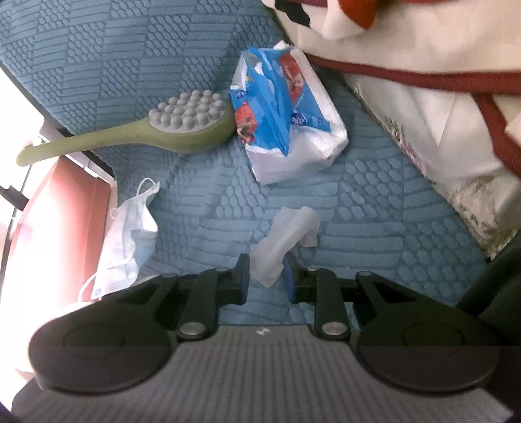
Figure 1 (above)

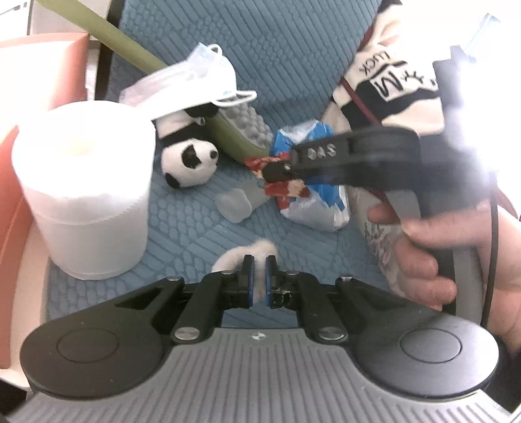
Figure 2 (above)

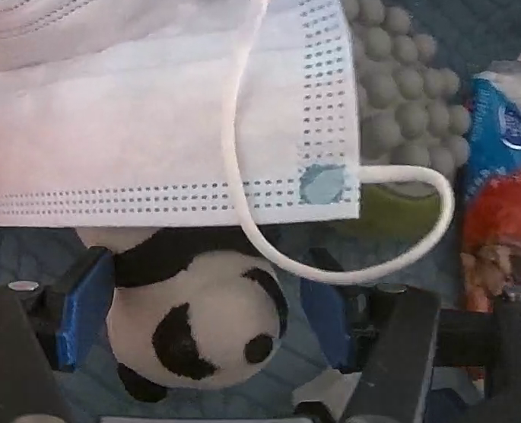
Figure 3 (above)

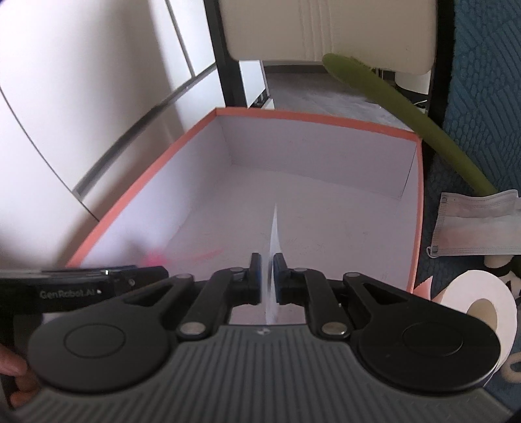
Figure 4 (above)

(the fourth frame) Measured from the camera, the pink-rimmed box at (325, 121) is 292 millimeters away.
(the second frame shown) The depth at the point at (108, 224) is 121 millimeters.
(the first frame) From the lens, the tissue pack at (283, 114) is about 183 millimeters away.
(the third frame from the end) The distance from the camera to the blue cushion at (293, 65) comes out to 333 millimeters.
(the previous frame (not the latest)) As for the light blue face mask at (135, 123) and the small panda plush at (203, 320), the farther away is the small panda plush.
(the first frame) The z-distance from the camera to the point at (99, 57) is 230 millimeters.
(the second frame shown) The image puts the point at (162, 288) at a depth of 86 millimeters.
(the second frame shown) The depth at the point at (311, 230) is 293 millimeters.
